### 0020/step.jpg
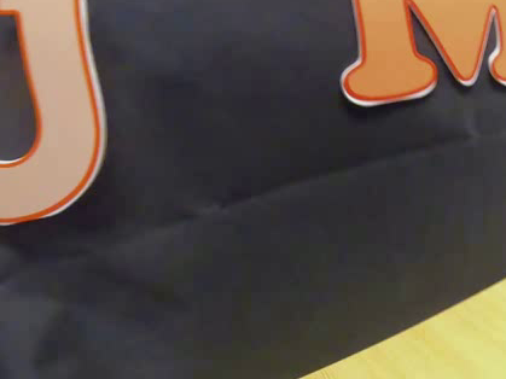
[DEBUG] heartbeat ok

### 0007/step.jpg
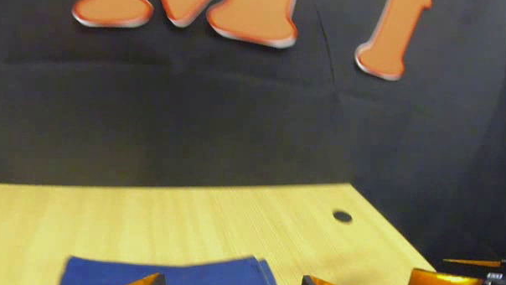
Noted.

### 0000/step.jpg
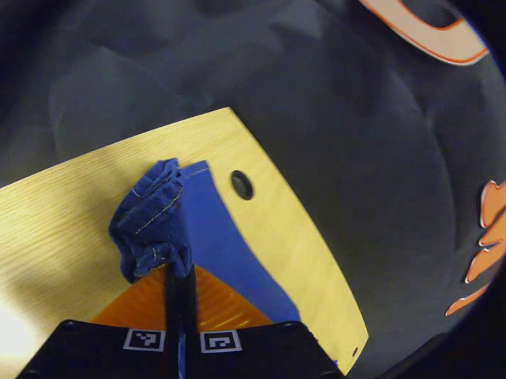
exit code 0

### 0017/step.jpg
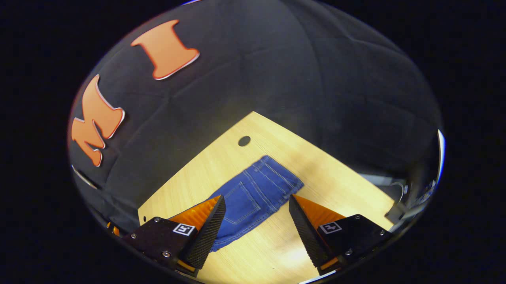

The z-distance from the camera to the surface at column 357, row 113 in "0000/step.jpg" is 368 mm.
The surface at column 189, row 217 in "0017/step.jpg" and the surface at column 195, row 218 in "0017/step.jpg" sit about 6 mm from each other.
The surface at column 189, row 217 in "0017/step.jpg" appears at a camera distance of 78 mm.
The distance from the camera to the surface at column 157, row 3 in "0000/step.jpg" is 261 mm.
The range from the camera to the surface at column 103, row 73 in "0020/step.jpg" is 336 mm.
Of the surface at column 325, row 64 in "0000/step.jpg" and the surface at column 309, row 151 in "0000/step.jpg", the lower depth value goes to the surface at column 325, row 64 in "0000/step.jpg".
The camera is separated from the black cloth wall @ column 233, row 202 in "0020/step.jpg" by 393 mm.
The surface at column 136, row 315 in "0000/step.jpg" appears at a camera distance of 70 mm.
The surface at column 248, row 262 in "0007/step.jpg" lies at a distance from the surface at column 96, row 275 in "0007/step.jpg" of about 241 mm.
